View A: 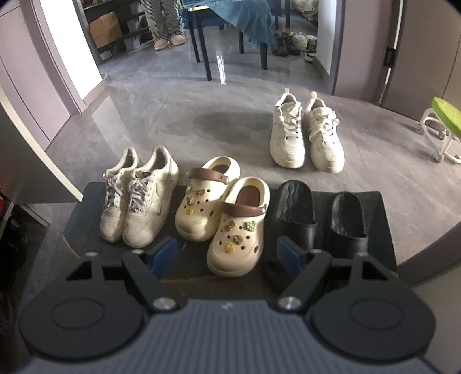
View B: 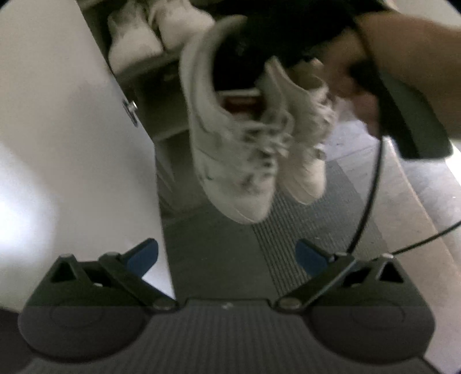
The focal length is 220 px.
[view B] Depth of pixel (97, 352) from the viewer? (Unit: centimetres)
Pixel (97, 352) lies at roughly 3.4 cm from the camera.
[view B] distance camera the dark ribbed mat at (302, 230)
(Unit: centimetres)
The depth of the dark ribbed mat at (302, 230) is 47.2 cm.
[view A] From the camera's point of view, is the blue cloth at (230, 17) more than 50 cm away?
yes
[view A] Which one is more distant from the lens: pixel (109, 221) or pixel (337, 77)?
Between pixel (109, 221) and pixel (337, 77), the greater distance from the camera belongs to pixel (337, 77).
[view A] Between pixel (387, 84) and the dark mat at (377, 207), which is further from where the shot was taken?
In terms of distance to the camera, between the dark mat at (377, 207) and pixel (387, 84) the larger belongs to pixel (387, 84).
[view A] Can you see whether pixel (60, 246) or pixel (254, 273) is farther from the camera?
In terms of distance to the camera, between pixel (60, 246) and pixel (254, 273) the larger belongs to pixel (60, 246).
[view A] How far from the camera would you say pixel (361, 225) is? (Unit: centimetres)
Pixel (361, 225) is at a depth of 42.9 cm.
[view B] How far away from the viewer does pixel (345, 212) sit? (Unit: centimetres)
Measured from the camera, pixel (345, 212) is 47.6 cm away.
